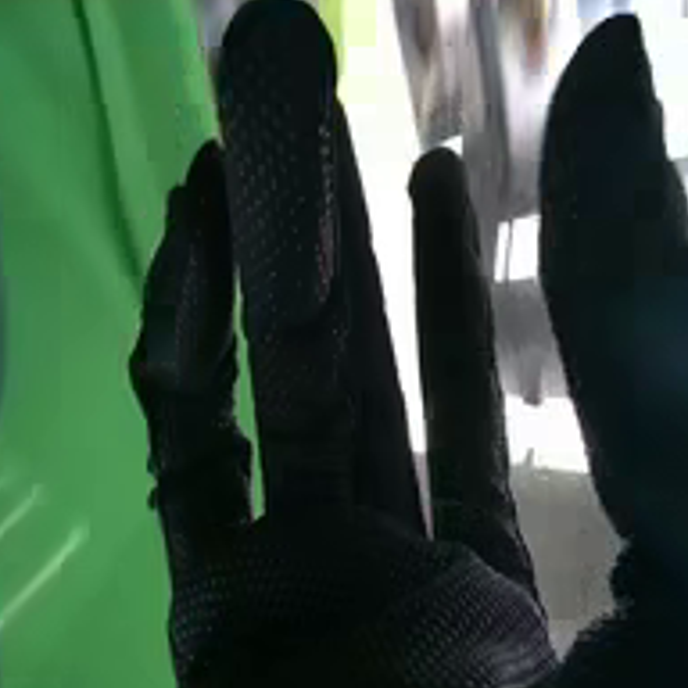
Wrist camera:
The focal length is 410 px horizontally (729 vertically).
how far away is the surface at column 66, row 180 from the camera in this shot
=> About 0.964m.
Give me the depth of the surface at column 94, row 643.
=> About 0.987m.
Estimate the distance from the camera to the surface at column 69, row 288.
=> About 0.977m.
